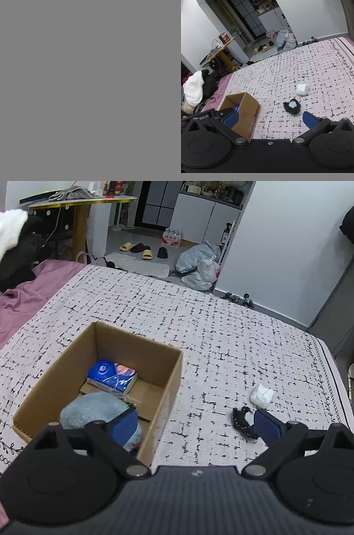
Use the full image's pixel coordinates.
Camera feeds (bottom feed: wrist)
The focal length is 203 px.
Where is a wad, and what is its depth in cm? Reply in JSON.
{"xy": [261, 395], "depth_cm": 38.1}
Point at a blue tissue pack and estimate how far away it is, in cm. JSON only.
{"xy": [111, 376], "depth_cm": 30.1}
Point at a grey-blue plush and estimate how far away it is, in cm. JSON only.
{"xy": [98, 410], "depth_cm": 19.7}
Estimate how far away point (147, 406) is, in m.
0.311
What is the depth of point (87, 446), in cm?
7.9
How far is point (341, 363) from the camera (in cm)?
67.3
